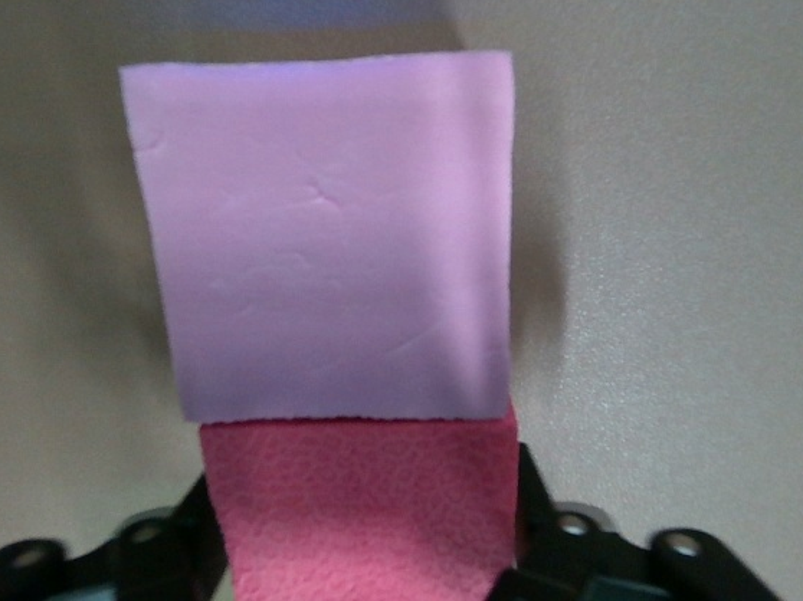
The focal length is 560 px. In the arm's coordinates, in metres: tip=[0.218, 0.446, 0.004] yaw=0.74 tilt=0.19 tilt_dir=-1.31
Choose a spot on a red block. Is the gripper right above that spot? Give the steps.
Red block: pixel (366, 515)
Going straight down, the gripper lands at: (378, 443)
Gap right in the image: about 0.007 m (measured parallel to the ground, though from here the point appears left of the landing spot)
Gap up in the image: about 0.026 m (measured parallel to the ground, though from here the point appears below the landing spot)
Image right, in the arm's axes = (cos(yaw), sin(yaw)) = (cos(0.74), sin(0.74)) = (0.738, 0.674)
Image up, in the arm's axes = (-sin(yaw), cos(yaw)) = (-0.674, 0.738)
Move = gap right * image right + gap up * image up = 0.007 * (0.738, 0.674) + 0.026 * (-0.674, 0.738) = (-0.012, 0.024) m
New position = tip + move = (0.218, 0.446) + (-0.012, 0.024) = (0.206, 0.470) m
Length of the move = sqrt((-0.012)^2 + 0.024^2) = 0.027 m
Lined up (within 0.02 m)? 0.027 >= 0.02, so no
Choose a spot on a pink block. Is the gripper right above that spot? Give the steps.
Pink block: pixel (331, 235)
Going straight down, the gripper lands at: (378, 443)
Gap right in the image: about 0.003 m
Gap up in the image: about 0.082 m
Image right, in the arm's axes = (cos(yaw), sin(yaw)) = (cos(0.74), sin(0.74)) = (0.738, 0.674)
Image up, in the arm's axes = (-sin(yaw), cos(yaw)) = (-0.674, 0.738)
Move = gap right * image right + gap up * image up = 0.003 * (0.738, 0.674) + 0.082 * (-0.674, 0.738) = (-0.053, 0.063) m
New position = tip + move = (0.218, 0.446) + (-0.053, 0.063) = (0.165, 0.509) m
Length of the move = sqrt((-0.053)^2 + 0.063^2) = 0.082 m
Lined up (within 0.02 m)? 0.082 >= 0.02, so no
